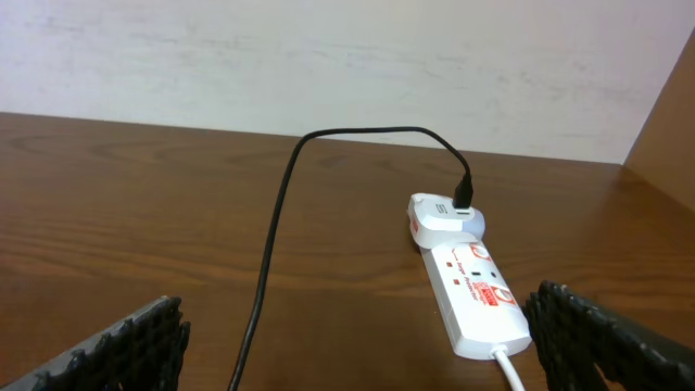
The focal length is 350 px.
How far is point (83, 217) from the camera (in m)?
0.376
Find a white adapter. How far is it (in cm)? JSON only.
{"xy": [485, 324], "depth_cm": 27.2}
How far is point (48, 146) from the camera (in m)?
0.504
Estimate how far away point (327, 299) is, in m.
0.313
